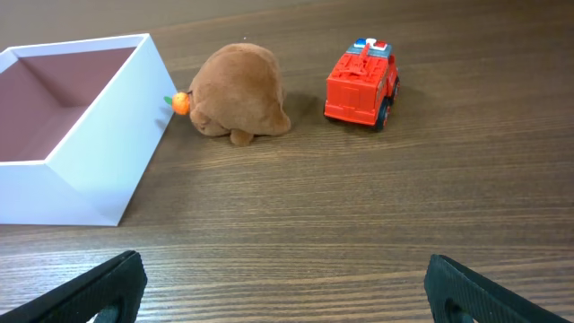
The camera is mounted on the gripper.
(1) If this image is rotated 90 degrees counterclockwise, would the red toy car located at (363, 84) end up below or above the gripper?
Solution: Above
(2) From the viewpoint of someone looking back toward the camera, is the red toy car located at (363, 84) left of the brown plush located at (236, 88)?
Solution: Yes
